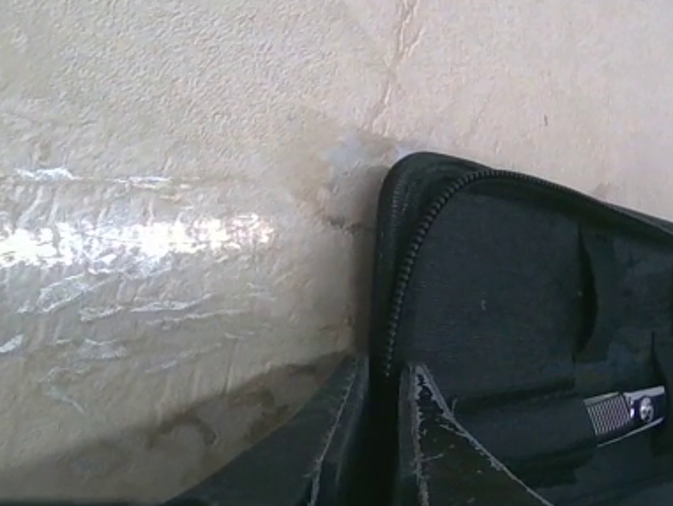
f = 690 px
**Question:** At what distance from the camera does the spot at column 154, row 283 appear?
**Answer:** 136 mm.

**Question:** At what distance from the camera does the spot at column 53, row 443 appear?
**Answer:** 124 mm.

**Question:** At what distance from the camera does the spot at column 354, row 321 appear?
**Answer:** 162 mm.

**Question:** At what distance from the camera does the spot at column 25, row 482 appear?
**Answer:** 121 mm.

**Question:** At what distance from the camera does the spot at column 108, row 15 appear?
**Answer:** 135 mm.

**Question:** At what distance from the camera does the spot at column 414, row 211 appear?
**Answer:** 162 mm.

